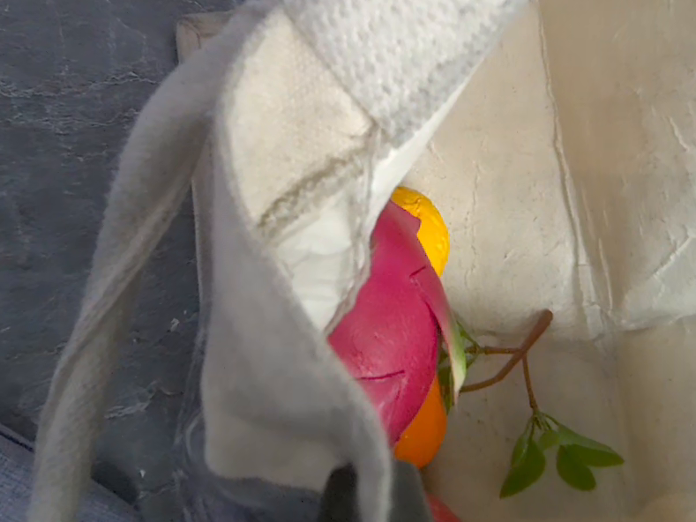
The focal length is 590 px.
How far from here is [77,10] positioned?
0.301 meters

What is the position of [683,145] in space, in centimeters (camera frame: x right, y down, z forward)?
(15.2, -5.0, 26.1)

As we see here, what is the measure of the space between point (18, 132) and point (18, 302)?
7.6cm

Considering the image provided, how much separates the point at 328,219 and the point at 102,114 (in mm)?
245

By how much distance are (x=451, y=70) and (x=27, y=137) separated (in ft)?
0.852

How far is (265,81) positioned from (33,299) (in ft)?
0.791

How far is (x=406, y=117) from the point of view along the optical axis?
9.4 centimetres

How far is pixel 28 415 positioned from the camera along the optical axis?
276 millimetres

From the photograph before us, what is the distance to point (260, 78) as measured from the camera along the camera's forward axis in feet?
0.267

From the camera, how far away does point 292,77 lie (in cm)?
8.4

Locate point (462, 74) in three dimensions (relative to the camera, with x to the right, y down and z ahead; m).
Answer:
(0.019, -0.029, 0.093)

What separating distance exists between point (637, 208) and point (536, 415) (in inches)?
4.37

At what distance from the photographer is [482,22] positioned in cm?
8.9

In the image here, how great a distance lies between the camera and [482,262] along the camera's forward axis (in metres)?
0.339

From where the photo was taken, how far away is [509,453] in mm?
318

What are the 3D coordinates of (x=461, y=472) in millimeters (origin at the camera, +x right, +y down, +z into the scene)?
(58, 97, 319)

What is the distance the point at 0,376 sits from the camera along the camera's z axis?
0.272 m
